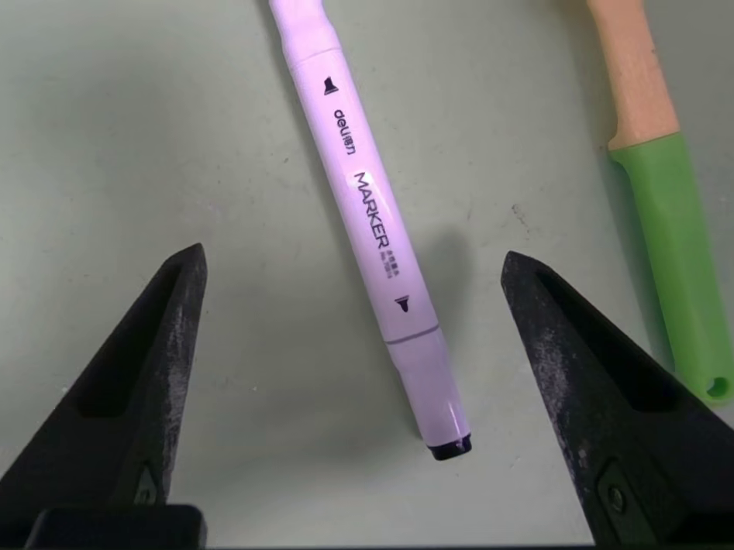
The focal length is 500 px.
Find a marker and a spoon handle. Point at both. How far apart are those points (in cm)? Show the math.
Marker: pixel (373, 225), depth ~ 13.4 cm
Spoon handle: pixel (672, 248), depth ~ 13.3 cm
Gap in the image plane ~ 8.1 cm
Depth gap = 13.4 - 13.3 = 0.1 cm
Distance = sqrt(gap in the image plane**2 + depth gap**2) = sqrt(8.1**2 + 0.1**2) = 8.1 cm
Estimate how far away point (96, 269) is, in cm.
15.6
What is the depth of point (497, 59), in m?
0.144
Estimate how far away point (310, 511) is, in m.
0.156
